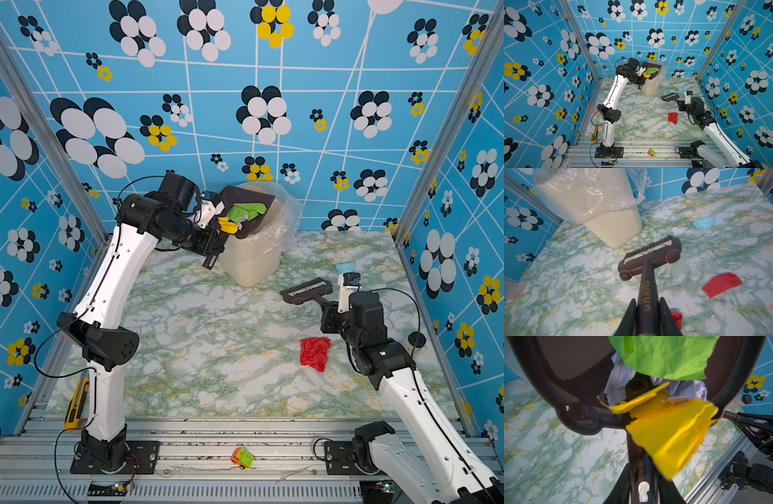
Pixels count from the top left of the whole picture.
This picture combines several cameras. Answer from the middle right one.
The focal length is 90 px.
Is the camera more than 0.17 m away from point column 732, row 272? Yes
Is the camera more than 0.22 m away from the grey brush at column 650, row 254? No
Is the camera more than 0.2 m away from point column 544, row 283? Yes
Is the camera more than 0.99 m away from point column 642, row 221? No
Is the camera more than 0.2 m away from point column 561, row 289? Yes
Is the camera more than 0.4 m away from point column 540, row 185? No
